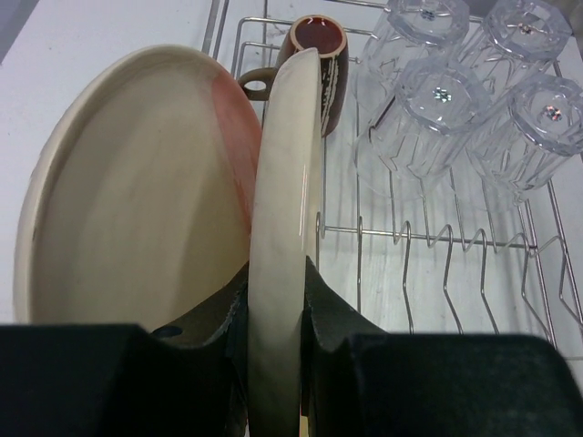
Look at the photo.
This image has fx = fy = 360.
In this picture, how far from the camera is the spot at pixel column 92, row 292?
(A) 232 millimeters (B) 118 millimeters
B
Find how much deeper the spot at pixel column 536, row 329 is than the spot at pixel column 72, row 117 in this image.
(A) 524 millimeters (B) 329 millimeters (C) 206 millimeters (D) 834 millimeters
C
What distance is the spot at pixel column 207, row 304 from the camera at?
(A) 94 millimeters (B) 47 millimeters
A
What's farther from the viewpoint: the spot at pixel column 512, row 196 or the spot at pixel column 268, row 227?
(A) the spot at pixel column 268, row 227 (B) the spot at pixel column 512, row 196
B
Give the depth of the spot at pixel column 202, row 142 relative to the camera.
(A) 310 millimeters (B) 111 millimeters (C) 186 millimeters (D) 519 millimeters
C
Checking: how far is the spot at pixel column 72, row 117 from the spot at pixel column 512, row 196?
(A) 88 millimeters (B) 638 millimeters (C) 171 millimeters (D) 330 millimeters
D
